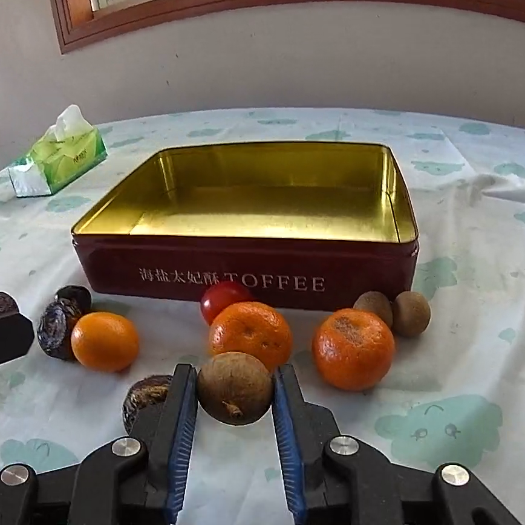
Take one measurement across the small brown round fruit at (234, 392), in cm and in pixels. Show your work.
True size ~ 2.3 cm
Opposite edges: (234, 352), (234, 425)
Size in the image = 425 - 352 = 73 px
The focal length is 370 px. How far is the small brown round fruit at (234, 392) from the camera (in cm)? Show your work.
Distance from the camera = focal length * true size / size in the image = 370 * 2.3 / 73 = 11.7 cm
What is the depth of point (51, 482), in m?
0.066
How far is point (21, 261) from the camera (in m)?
0.335
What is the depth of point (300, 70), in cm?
68.8
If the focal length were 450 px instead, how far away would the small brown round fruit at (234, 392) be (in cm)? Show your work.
Distance from the camera = focal length * true size / size in the image = 450 * 2.3 / 73 = 14.2 cm
